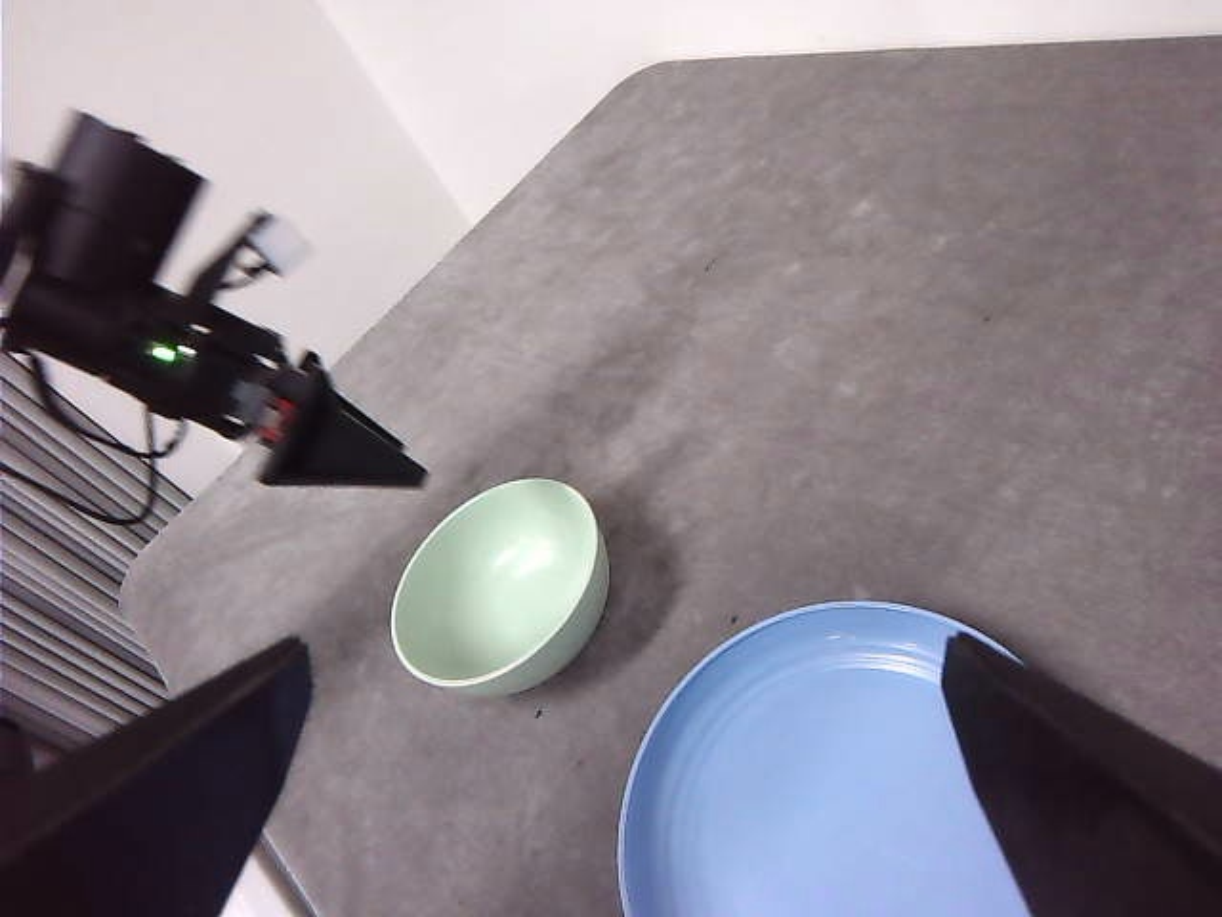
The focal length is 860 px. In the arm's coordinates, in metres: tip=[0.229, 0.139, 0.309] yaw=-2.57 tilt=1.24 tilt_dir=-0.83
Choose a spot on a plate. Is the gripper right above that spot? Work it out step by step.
Plate: at (821, 763)
Going straight down, the gripper lands: below the image
Gap right in the image ≈ -0.036 m
Gap up in the image ≈ 0.125 m
Image right, in the arm's axes = (cos(yaw), sin(yaw)) = (cos(-2.57), sin(-2.57)) = (-0.841, -0.541)
Image up, in the arm's axes = (-sin(yaw), cos(yaw)) = (0.541, -0.841)
Move = gap right × image right + gap up × image up = -0.036 × (-0.841, -0.541) + 0.125 × (0.541, -0.841) = (0.098, -0.086) m
Goal = tip + move = (0.229, 0.139) + (0.098, -0.086) = (0.327, 0.053) m
Distance to move = √(0.098² + (-0.086)²) = 0.130 m
Lined up (within 0.02 m)? 0.130 ≥ 0.02, so no
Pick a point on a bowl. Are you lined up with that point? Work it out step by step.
Bowl: at (501, 581)
Going straight down, the gripper lands: below the image
Gap right in the image ≈ -0.220 m
Gap up in the image ≈ 0.285 m
Image right, in the arm's axes = (cos(yaw), sin(yaw)) = (cos(-2.57), sin(-2.57)) = (-0.841, -0.541)
Image up, in the arm's axes = (-sin(yaw), cos(yaw)) = (0.541, -0.841)
Move = gap right × image right + gap up × image up = -0.220 × (-0.841, -0.541) + 0.285 × (0.541, -0.841) = (0.339, -0.121) m
Goal = tip + move = (0.229, 0.139) + (0.339, -0.121) = (0.568, 0.018) m
Distance to move = √(0.339² + (-0.121)²) = 0.360 m
Lined up (within 0.02 m)? 0.360 ≥ 0.02, so no
